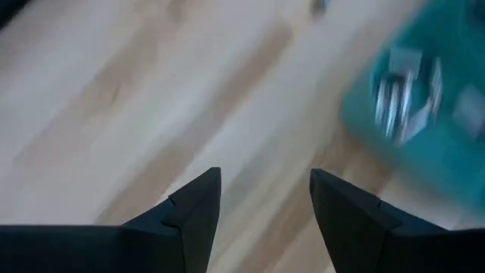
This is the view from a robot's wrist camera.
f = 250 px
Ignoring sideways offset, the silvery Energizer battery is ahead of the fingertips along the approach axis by 15.9 cm.
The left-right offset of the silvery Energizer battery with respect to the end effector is 22.9 cm right.
